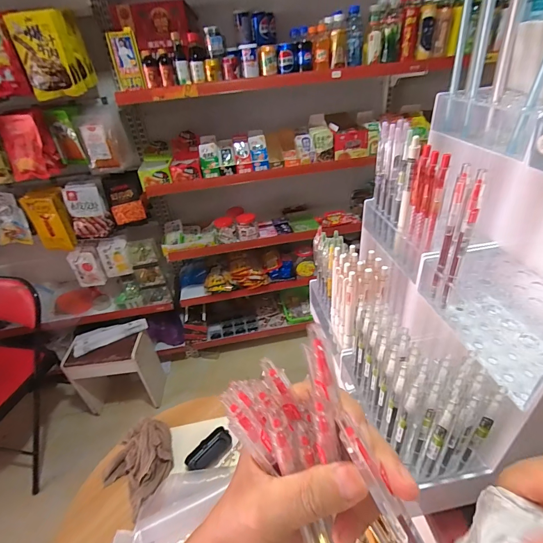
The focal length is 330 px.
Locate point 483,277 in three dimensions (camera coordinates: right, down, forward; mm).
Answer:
(191, 5, 295)

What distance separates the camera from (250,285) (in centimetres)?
163.9

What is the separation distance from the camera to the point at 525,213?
0.29 metres

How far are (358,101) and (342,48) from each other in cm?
38.4

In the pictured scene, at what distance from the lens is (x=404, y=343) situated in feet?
0.95

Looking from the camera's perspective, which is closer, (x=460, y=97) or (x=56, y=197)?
(x=460, y=97)

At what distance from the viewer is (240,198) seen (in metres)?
1.73

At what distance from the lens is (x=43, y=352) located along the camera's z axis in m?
1.30

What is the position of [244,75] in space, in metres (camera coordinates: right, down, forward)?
(-0.099, -0.714, 1.193)

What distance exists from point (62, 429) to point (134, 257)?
85.2 cm

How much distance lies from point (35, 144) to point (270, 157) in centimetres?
90.6

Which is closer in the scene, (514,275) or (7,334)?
(514,275)

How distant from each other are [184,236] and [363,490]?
4.929ft

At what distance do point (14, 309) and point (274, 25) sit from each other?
5.144 ft

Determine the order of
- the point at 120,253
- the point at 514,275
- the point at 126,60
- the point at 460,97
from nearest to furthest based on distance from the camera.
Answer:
the point at 514,275 < the point at 460,97 < the point at 126,60 < the point at 120,253

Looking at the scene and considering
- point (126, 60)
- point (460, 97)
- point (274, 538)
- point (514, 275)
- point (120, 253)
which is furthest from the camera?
point (120, 253)

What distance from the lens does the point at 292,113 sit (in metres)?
1.53

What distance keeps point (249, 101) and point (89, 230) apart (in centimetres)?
89.4

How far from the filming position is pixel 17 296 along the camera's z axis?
1.32 metres

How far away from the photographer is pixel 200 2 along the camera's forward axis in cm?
121.3

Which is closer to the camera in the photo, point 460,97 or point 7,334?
point 460,97

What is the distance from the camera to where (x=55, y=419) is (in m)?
1.52

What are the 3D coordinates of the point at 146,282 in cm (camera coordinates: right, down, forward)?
(-59.0, 5.1, 154.6)
